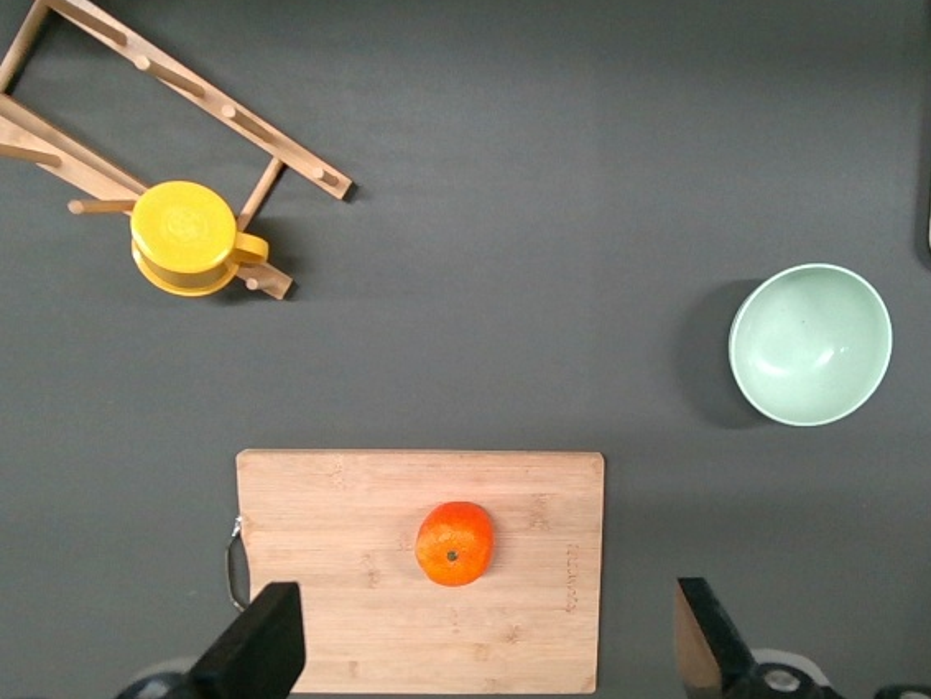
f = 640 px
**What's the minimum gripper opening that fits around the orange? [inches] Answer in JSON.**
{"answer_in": 3}

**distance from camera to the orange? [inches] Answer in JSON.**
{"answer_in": 21}

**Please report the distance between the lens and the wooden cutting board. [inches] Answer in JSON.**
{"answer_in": 23}

